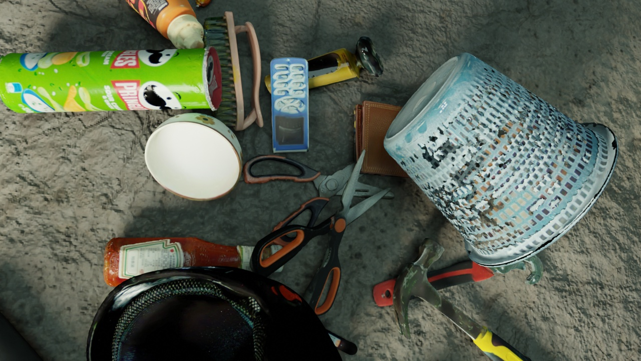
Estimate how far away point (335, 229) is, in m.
0.575
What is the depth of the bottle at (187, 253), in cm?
55.6
